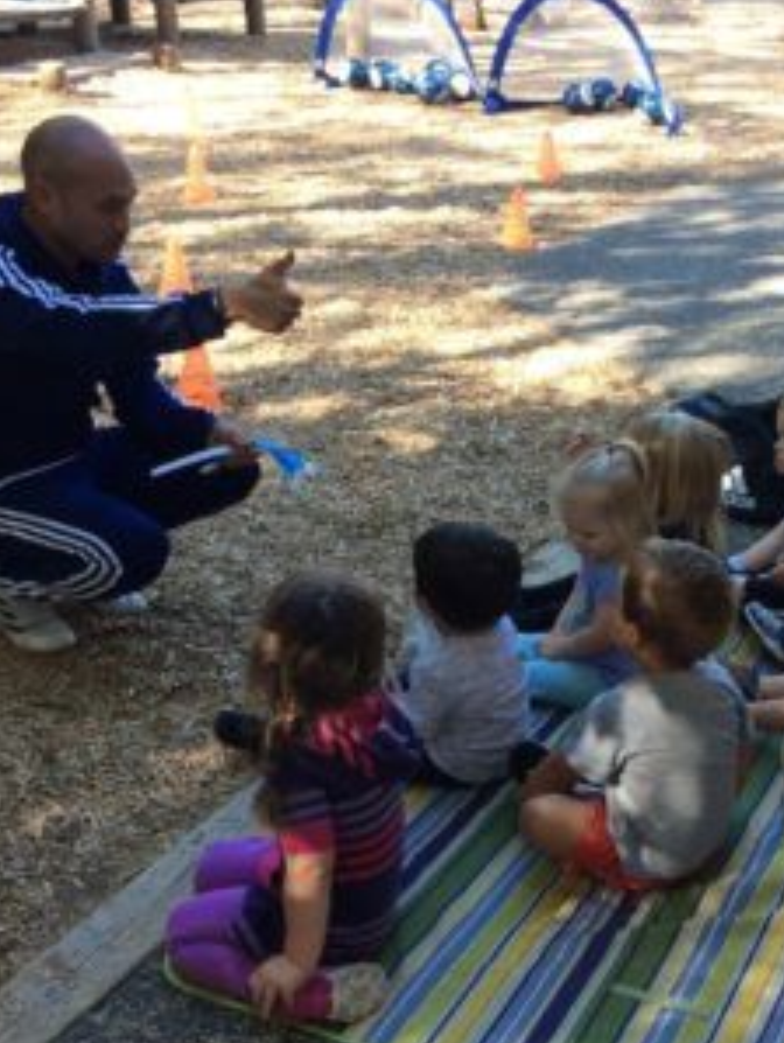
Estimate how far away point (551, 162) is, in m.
10.031
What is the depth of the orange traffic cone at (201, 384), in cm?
591.4
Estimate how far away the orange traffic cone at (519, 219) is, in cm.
843.0
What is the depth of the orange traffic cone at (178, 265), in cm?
678.1
